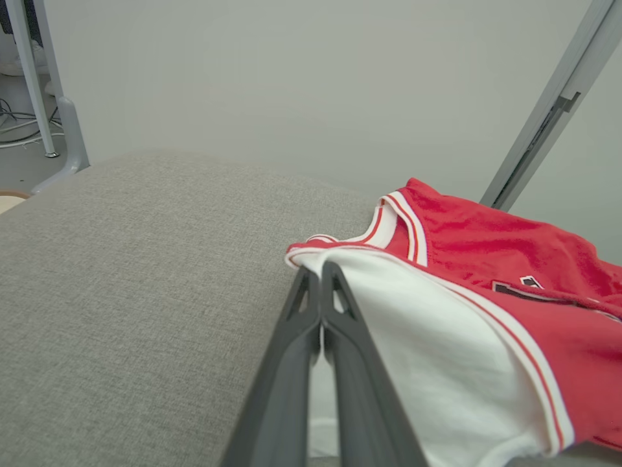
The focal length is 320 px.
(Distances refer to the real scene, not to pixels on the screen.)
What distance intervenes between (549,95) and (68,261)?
705 millimetres

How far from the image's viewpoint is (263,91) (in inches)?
24.99

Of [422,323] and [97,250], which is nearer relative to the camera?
[422,323]

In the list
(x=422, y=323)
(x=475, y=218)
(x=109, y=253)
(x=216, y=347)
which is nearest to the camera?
(x=422, y=323)

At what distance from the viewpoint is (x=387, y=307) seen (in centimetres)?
11.9

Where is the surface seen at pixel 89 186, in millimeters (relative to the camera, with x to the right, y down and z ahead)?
(-206, -44, 305)

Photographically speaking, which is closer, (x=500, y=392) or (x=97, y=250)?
(x=500, y=392)

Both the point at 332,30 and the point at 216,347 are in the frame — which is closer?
the point at 216,347

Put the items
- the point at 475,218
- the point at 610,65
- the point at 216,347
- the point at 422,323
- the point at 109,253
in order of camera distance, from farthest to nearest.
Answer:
1. the point at 610,65
2. the point at 475,218
3. the point at 109,253
4. the point at 216,347
5. the point at 422,323

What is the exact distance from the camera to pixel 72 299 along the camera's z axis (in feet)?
0.624

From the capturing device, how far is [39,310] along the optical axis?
182 mm

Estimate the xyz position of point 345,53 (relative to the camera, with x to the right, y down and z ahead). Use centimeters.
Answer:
(6.0, -31.7, 56.9)

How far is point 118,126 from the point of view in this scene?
0.751 m

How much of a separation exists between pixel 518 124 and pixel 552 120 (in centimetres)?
5.9

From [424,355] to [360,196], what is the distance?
24.8 cm

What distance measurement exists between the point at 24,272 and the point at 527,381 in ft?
0.931

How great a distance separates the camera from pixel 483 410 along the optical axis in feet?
0.421

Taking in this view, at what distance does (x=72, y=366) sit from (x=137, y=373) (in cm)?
3.2

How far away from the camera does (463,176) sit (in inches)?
25.17

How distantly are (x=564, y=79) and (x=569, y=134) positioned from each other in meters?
0.099

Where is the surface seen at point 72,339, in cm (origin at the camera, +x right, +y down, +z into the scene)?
(-12.7, 5.7, 17.0)

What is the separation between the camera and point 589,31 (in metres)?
0.470

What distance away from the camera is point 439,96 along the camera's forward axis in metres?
0.570
